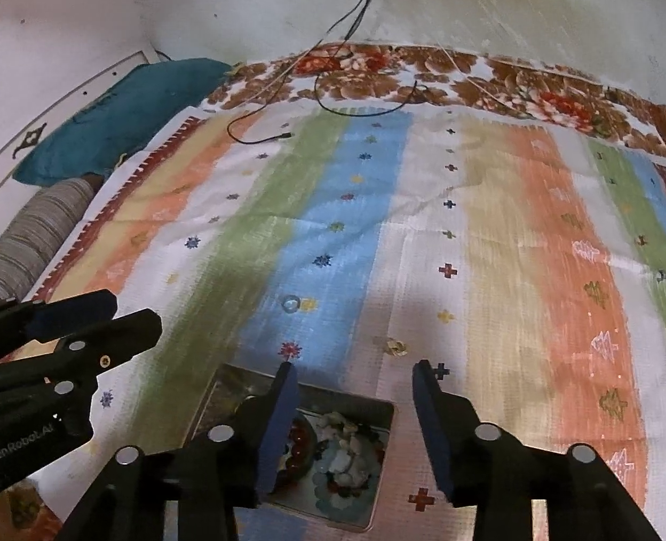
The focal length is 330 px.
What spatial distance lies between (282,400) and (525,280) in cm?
31.6

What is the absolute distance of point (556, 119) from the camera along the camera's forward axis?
566 mm

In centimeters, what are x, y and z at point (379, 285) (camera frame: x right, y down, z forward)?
(4.8, 1.6, 33.8)

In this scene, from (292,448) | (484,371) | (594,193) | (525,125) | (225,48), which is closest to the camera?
(292,448)

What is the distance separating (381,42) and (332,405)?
956mm

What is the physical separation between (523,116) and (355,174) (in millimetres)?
447

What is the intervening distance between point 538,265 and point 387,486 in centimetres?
28.5

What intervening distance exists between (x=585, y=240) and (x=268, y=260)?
41.2 centimetres

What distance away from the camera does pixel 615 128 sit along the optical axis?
0.517m

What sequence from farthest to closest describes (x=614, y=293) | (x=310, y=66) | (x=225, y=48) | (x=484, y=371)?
(x=225, y=48) → (x=310, y=66) → (x=614, y=293) → (x=484, y=371)

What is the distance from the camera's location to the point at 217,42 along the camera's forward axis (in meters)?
0.886

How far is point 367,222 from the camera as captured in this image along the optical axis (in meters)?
0.405

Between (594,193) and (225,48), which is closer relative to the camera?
(594,193)

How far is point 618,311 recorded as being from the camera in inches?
10.59

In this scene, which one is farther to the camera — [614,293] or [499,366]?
[614,293]

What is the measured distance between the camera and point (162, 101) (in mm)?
726

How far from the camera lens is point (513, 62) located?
0.662 meters

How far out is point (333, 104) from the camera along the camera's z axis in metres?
0.682

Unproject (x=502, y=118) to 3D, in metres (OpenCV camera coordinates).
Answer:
(0.354, -0.336, 0.584)

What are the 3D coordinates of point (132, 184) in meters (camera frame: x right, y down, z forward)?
(-0.434, -0.191, 0.598)

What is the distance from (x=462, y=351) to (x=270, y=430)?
23.9 cm

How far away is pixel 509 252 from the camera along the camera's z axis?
0.341 meters

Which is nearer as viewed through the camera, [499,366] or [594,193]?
[499,366]
